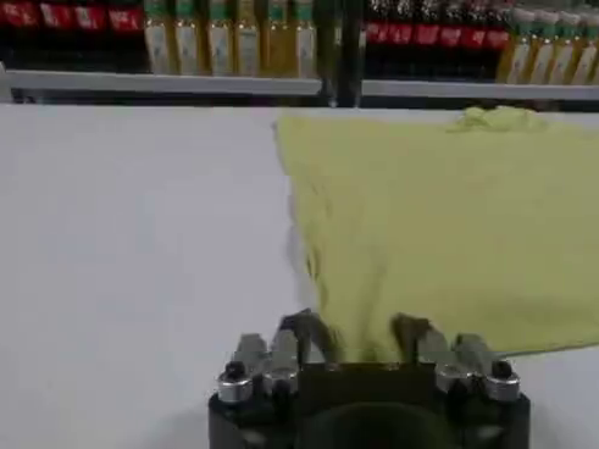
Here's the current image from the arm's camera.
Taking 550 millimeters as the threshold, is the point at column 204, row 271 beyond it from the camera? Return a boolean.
false
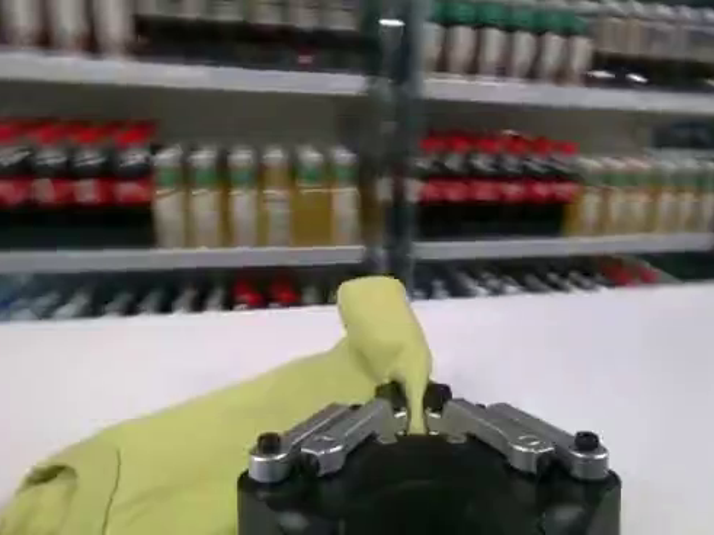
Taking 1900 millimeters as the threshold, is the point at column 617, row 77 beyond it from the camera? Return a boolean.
false
